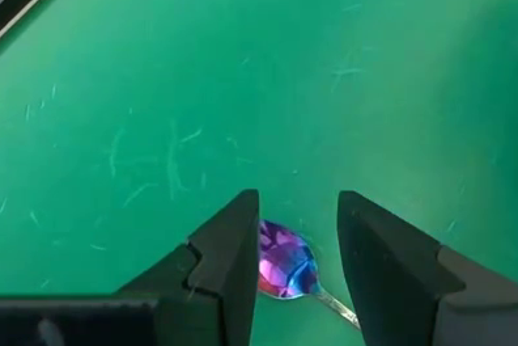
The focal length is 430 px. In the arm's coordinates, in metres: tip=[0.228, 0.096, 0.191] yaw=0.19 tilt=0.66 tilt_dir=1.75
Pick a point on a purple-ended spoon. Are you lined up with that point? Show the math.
Purple-ended spoon: at (288, 279)
Spot straight below the gripper: (276, 243)
Offset right in the picture ~ 0.007 m
Offset up in the picture ~ -0.022 m
Picture right, in the arm's axes = (cos(yaw), sin(yaw)) = (cos(0.19), sin(0.19)) = (0.982, 0.189)
Picture up, in the arm's axes = (-sin(yaw), cos(yaw)) = (-0.189, 0.982)
Move = offset right * picture right + offset up * picture up = 0.007 * (0.982, 0.189) + (-0.022) * (-0.189, 0.982) = (0.011, -0.020) m
Goal = tip + move = (0.228, 0.096) + (0.011, -0.020) = (0.239, 0.076) m
Length of the move = sqrt(0.011**2 + (-0.020)**2) = 0.023 m
Lined up (within 0.02 m)? 0.023 >= 0.02, so no
